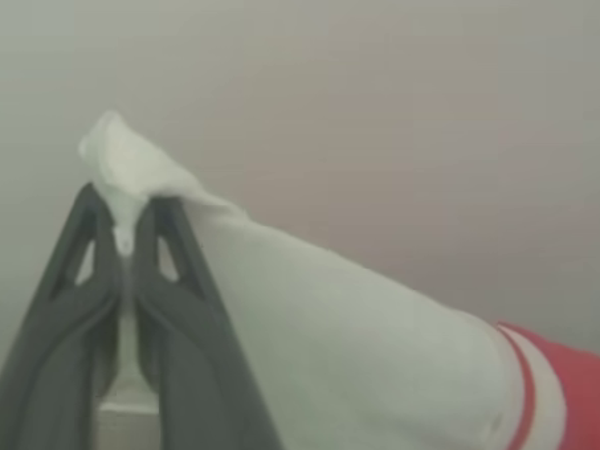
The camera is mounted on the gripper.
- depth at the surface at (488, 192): 0.425 m
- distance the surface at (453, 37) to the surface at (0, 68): 0.247 m
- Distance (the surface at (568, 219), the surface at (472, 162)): 0.079 m
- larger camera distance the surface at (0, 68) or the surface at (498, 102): the surface at (498, 102)
